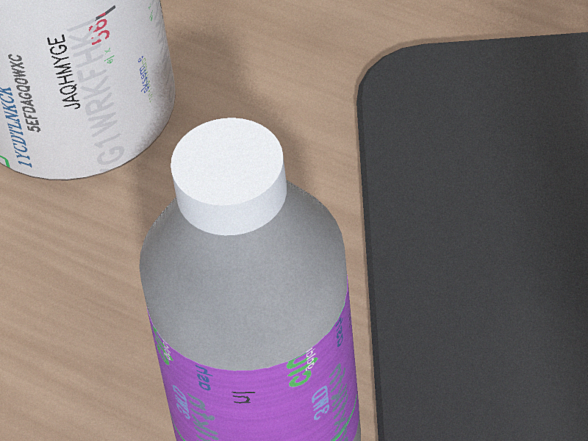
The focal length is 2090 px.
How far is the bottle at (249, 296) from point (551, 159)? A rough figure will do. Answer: 18 cm
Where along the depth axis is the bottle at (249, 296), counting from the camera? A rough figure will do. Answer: 57 cm
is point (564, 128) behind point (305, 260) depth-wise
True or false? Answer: true
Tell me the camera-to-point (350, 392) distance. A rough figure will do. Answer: 63 cm
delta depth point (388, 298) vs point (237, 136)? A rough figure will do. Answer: 12 cm
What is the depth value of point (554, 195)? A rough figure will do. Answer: 70 cm
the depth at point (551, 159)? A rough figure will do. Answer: 71 cm
